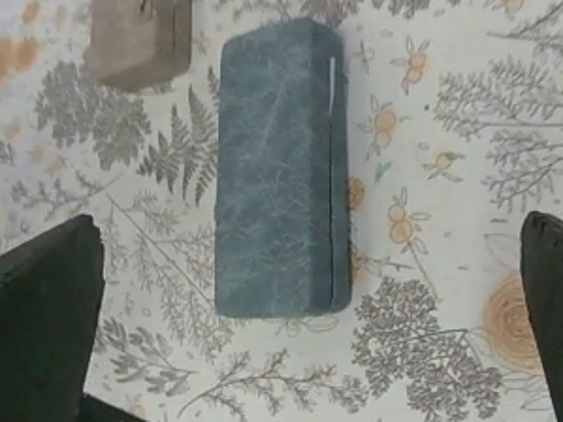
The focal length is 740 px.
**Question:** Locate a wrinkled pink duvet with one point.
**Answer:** No wrinkled pink duvet in view

**Question:** In this picture, how far from the camera is point column 516, row 368 in cm?
**Answer:** 33.3

**Question:** Looking at this photo, what's the depth of the case at column 281, row 168 in cm?
**Answer:** 38.7

